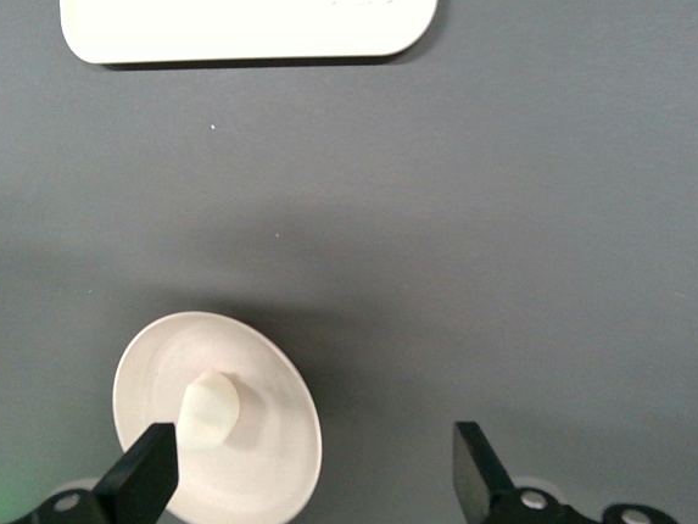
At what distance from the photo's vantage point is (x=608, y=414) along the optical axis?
0.326 m

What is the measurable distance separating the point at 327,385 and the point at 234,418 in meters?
0.091

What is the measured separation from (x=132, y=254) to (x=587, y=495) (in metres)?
0.412

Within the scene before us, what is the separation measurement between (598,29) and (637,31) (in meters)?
0.021

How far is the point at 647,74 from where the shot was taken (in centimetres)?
29.1

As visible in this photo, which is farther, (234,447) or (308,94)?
(234,447)

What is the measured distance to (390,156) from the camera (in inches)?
13.39

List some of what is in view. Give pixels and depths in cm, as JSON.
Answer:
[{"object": "plate", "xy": [249, 466], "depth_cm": 40.6}, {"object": "small white bun", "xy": [210, 412], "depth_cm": 40.7}]

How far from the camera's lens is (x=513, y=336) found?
0.336 meters

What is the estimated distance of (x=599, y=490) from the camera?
335 mm

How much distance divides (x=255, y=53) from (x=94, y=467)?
42.8 centimetres

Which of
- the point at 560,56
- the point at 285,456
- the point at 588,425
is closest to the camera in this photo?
the point at 560,56

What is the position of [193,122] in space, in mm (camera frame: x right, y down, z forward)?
(-126, -112, 378)

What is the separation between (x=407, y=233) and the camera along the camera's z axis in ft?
1.132

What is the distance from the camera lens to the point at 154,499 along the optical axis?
13.2 centimetres

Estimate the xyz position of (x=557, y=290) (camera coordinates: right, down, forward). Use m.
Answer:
(0.142, 0.020, 0.323)

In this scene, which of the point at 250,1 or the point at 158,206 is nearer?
the point at 250,1

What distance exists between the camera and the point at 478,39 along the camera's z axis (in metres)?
0.313
